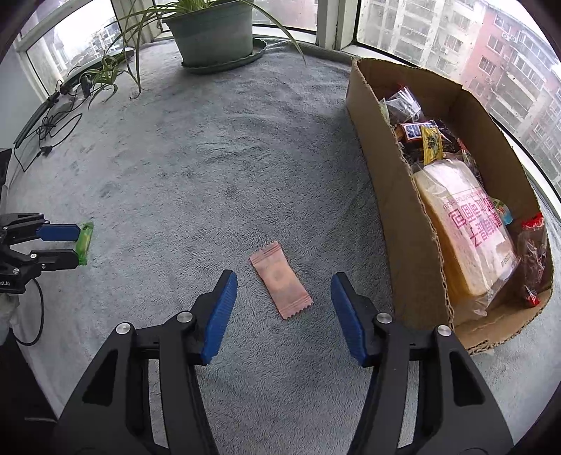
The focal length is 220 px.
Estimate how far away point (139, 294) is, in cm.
13.6
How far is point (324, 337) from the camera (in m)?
0.123
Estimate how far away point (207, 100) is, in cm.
23.2
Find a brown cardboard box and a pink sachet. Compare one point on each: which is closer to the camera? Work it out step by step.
Brown cardboard box: pixel (421, 302), depth: about 9.1 cm
Pink sachet: pixel (287, 291), depth: about 13.2 cm
Comparison: 9.1 < 13.2
Closer: brown cardboard box
